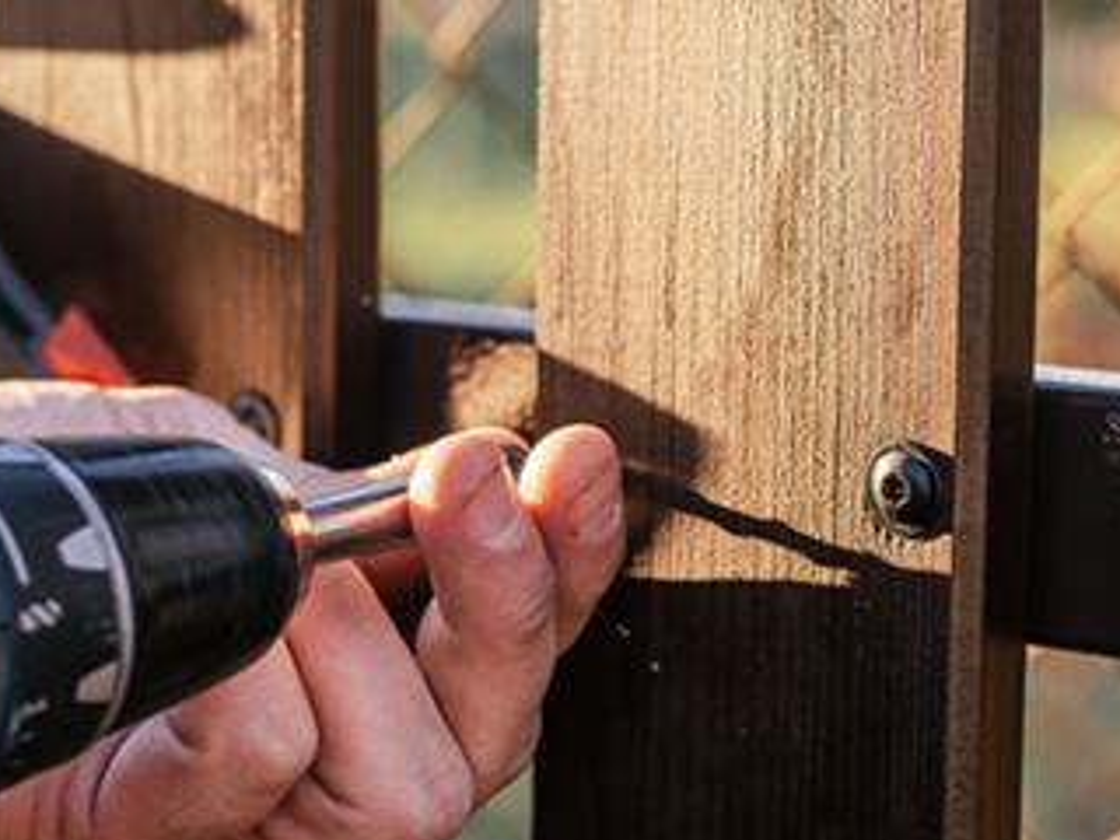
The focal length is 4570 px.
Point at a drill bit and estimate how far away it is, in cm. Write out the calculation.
Location: (365, 516)
Edge pixels: (302, 540), (523, 456)
Apparent size = sqrt((523 - 302)**2 + (540 - 456)**2) = 236 px
Real size ~ 4.0 cm
Distance from the camera = focal length * real size / apparent size = 4570 * 4.0 / 236 = 77.5 cm
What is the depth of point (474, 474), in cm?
78.6
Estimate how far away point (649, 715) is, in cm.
83.1
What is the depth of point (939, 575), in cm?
77.6
